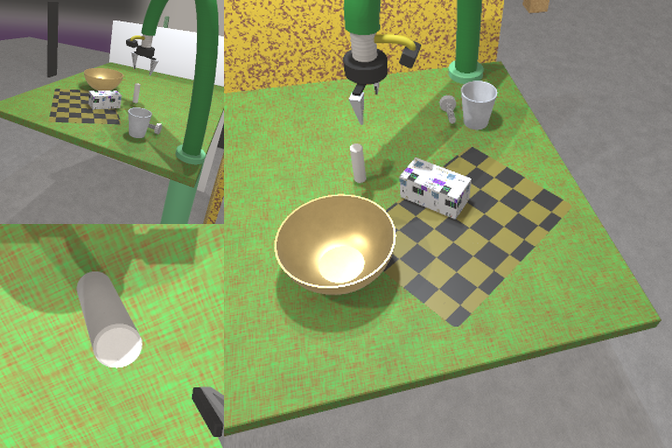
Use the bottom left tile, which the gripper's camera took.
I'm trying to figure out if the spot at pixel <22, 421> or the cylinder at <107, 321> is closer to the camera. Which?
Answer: Should be the cylinder at <107, 321>.
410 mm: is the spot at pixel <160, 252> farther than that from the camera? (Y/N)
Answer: N.
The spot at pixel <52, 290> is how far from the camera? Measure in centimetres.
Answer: The spot at pixel <52, 290> sits about 27.6 cm away.
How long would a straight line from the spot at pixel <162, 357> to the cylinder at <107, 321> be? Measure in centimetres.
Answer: Approximately 12.0 cm.
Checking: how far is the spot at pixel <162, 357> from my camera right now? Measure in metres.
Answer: The spot at pixel <162, 357> sits about 0.315 m away.
